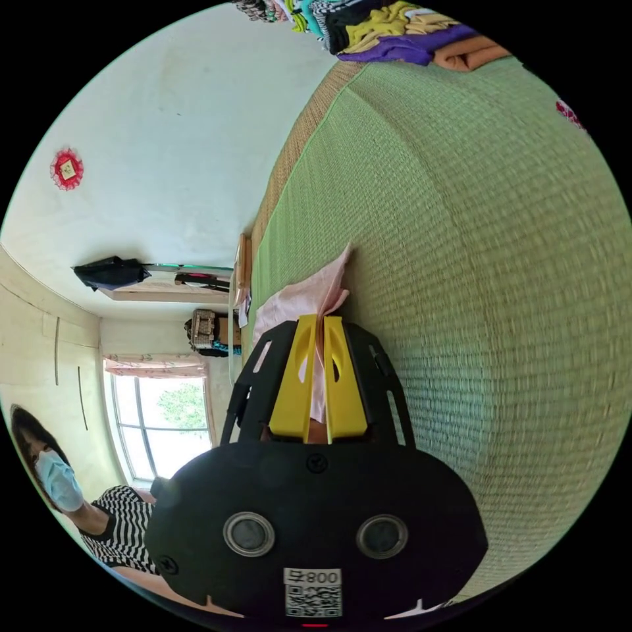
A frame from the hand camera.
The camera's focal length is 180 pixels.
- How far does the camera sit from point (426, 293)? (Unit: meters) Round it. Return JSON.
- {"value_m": 0.14}
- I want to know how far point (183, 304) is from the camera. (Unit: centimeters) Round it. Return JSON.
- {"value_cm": 245}
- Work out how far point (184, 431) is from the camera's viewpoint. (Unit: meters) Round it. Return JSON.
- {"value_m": 2.92}
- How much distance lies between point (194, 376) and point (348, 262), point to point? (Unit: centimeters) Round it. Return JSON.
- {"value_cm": 396}
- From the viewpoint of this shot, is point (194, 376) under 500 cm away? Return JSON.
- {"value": true}
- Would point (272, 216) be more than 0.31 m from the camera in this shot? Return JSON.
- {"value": true}
